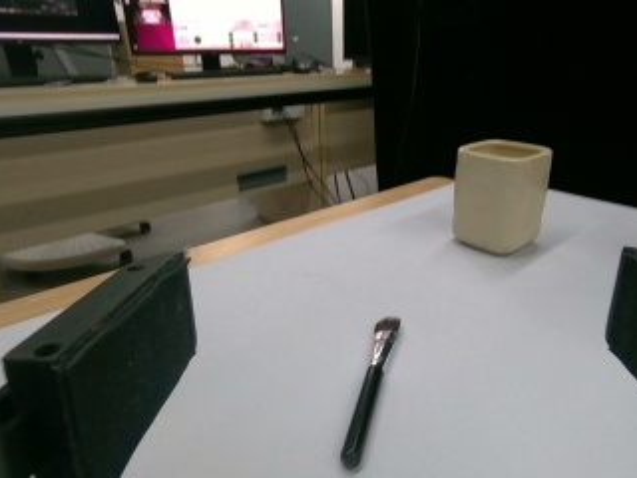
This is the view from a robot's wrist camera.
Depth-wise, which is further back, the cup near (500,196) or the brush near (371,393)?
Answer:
the cup
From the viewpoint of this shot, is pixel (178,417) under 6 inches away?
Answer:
no
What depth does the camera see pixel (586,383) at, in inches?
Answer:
10.8 inches
